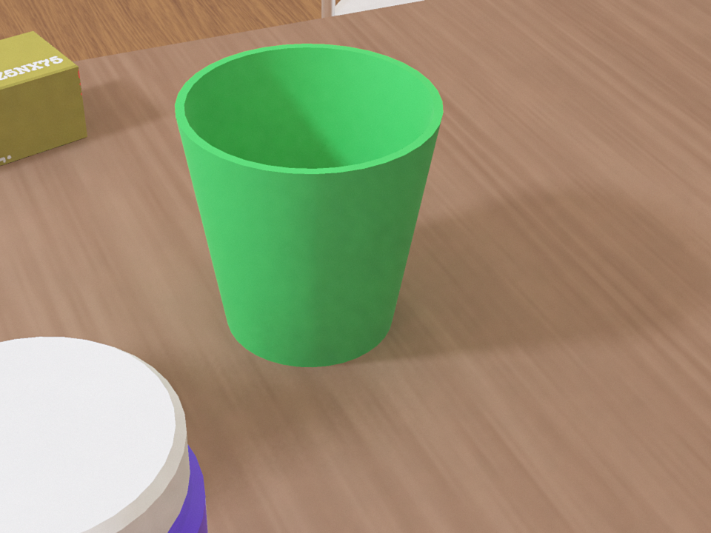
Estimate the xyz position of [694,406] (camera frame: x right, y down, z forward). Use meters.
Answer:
(0.116, 0.048, 0.415)

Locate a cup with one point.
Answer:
(309, 226)

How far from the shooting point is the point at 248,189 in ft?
1.226

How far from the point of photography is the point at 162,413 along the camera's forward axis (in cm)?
23.6

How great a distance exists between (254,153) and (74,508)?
0.243 metres

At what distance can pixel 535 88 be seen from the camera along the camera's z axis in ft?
1.963

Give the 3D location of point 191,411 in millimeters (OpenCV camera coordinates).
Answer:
(-55, 49, 408)

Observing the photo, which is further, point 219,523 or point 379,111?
point 379,111

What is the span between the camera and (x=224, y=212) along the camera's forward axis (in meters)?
0.389

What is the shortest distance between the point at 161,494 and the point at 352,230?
174mm

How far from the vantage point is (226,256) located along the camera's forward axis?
1.328 feet

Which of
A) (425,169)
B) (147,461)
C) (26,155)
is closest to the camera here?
(147,461)

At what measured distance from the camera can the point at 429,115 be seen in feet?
1.330

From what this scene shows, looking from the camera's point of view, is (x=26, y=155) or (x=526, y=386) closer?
(x=526, y=386)

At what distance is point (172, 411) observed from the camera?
237 mm

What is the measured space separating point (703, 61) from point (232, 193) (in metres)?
0.339

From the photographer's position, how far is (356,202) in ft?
1.235
